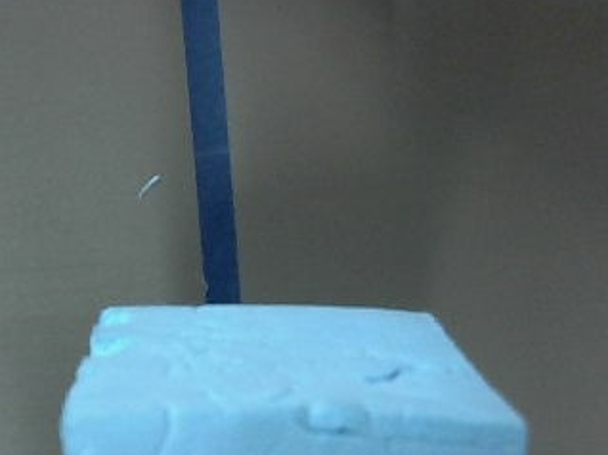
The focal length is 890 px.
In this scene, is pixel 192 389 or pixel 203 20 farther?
pixel 203 20

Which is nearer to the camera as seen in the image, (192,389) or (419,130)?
(192,389)

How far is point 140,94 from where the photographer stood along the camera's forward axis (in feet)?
0.780

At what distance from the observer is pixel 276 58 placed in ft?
0.792

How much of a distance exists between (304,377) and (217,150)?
0.403ft

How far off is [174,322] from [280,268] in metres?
0.100

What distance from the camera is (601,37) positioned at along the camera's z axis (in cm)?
25.2

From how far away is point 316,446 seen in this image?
0.119 m

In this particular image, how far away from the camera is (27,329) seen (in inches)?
9.45

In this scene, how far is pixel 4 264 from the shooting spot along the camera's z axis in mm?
237

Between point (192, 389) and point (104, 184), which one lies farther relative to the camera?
point (104, 184)

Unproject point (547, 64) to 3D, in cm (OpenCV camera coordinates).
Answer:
(6.5, -4.4, 25.1)

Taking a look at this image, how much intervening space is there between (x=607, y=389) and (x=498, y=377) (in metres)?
0.031

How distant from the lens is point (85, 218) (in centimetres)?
23.9

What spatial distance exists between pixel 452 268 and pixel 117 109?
4.03 inches

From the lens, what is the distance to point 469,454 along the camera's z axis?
4.78 inches

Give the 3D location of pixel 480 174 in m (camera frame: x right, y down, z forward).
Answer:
(0.048, -0.014, 0.252)

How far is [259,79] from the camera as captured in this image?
24.1 centimetres

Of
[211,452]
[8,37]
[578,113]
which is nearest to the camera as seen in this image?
[211,452]

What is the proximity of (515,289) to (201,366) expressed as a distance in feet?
0.477

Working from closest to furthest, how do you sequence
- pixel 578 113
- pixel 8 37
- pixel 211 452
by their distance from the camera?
pixel 211 452
pixel 8 37
pixel 578 113

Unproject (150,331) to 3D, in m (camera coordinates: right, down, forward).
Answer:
(-0.025, 0.017, 0.143)
